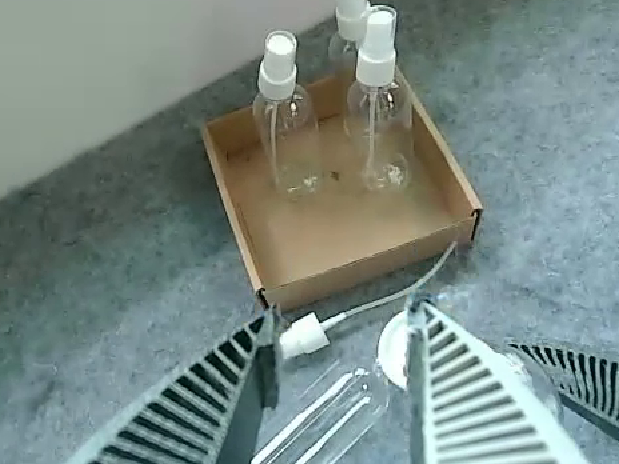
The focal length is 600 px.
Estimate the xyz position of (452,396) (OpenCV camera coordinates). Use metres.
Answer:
(0.023, 0.027, 0.099)

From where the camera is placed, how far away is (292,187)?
422 millimetres

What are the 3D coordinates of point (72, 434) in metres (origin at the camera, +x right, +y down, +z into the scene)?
(-0.149, 0.128, 0.377)

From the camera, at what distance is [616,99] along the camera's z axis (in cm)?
42.6

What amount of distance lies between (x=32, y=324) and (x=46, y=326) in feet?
0.034

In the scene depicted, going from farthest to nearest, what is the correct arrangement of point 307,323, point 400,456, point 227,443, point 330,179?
point 330,179, point 307,323, point 400,456, point 227,443

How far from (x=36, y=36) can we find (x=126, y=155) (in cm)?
10.3

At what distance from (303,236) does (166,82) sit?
209 mm

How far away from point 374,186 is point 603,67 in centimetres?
18.7

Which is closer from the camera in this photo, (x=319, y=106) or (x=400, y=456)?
(x=400, y=456)

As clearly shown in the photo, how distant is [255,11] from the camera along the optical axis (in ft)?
1.700

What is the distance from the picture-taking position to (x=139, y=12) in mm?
464

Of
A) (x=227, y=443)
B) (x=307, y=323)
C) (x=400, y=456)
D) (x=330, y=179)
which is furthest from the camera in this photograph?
(x=330, y=179)

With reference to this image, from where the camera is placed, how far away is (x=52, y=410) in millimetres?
386

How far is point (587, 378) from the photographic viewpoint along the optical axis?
178mm

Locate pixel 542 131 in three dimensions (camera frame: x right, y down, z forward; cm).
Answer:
(16.1, -7.0, 42.3)

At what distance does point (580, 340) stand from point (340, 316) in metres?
0.142

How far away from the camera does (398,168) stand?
0.411m

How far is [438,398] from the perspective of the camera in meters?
0.099

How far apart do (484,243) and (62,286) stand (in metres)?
0.293

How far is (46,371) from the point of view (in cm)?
39.8

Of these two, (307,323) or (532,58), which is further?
(532,58)

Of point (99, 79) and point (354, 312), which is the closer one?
point (354, 312)
